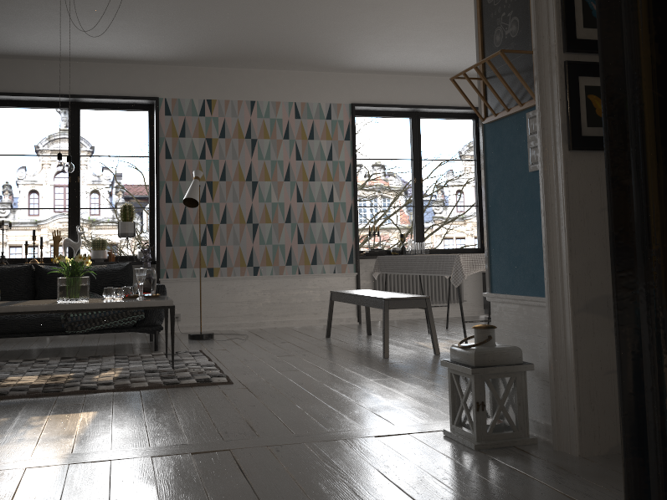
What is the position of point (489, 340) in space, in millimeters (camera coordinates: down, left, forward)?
(379, -657, 3168)

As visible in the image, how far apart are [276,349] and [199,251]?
156 centimetres

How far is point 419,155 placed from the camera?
9267mm

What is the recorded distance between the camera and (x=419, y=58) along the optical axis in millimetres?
8269

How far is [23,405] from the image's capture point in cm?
415

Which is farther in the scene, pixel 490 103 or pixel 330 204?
pixel 330 204

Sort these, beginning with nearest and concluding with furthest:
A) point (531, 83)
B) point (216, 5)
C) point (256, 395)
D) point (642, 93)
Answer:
point (642, 93) → point (531, 83) → point (256, 395) → point (216, 5)

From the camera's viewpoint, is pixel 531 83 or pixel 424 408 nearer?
pixel 531 83

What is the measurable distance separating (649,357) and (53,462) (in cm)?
288

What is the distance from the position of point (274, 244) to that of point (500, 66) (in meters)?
5.40

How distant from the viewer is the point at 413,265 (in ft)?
22.2

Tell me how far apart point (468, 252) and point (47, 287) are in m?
5.09

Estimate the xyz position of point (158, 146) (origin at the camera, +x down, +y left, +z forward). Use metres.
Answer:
(-1.15, 1.95, 8.15)

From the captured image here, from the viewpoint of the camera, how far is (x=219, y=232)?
8.35 meters

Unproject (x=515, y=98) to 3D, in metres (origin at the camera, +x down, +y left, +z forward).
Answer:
(-0.66, -0.79, 3.20)

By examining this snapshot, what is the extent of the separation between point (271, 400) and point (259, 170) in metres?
4.72

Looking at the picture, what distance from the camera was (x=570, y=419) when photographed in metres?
2.95

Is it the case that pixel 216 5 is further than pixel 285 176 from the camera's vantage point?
No

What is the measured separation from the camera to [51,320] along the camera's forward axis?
624 centimetres

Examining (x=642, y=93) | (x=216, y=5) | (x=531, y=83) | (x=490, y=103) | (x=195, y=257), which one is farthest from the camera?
(x=195, y=257)

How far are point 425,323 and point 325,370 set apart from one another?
3.61 metres

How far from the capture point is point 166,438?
10.9ft

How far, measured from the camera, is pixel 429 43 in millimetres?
7651
